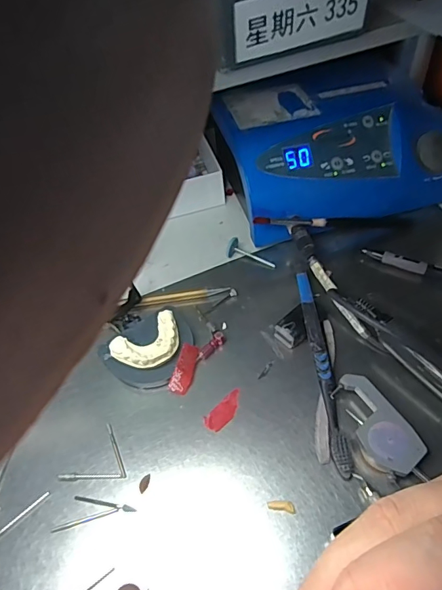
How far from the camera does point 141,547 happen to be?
0.274m

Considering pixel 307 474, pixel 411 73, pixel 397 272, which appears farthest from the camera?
pixel 411 73

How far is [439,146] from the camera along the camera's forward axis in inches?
17.17

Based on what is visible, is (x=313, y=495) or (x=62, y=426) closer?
(x=313, y=495)

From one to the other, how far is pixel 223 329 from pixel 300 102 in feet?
0.764

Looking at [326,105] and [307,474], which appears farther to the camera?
[326,105]

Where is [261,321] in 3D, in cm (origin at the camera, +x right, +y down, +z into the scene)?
(3.6, 2.4, 38.0)

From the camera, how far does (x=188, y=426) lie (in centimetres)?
32.3

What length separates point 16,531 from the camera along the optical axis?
288 millimetres

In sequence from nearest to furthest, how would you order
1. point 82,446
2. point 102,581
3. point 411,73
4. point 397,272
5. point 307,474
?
point 102,581 < point 307,474 < point 82,446 < point 397,272 < point 411,73

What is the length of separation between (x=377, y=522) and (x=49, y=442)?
283 millimetres

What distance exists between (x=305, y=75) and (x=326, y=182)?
13.0 cm

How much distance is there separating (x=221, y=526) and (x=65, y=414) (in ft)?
0.480

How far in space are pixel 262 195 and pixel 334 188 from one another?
7.0 cm

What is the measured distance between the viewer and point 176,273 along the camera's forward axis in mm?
431

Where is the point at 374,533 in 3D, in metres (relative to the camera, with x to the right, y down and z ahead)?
(0.039, 0.061, 0.104)

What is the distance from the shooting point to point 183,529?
28.0 cm

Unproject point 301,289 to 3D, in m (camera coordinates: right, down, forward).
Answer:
(0.068, -0.003, 0.371)

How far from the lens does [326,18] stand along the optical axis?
36.1 cm

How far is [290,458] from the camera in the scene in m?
0.302

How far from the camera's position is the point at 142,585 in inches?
10.19

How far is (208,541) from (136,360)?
0.139 m

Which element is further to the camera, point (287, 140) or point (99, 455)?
point (287, 140)
